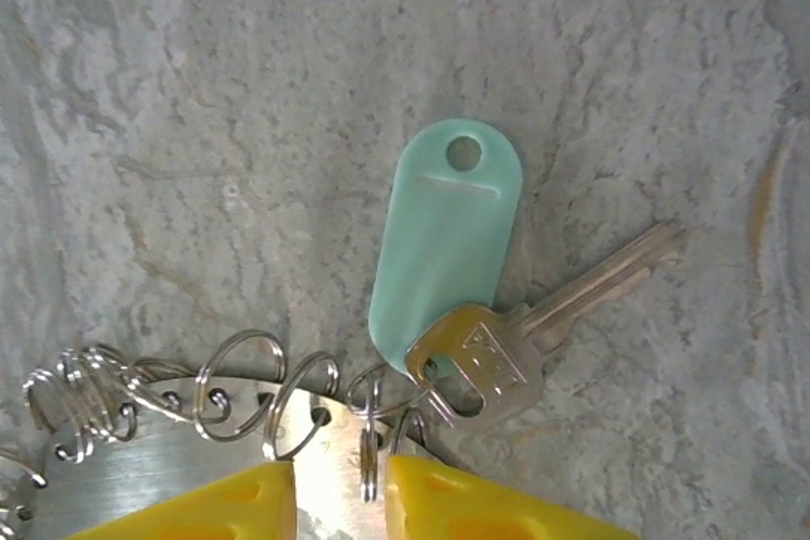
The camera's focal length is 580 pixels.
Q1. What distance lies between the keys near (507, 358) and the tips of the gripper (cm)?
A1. roughly 3.9 cm

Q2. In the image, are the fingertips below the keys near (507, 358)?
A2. yes

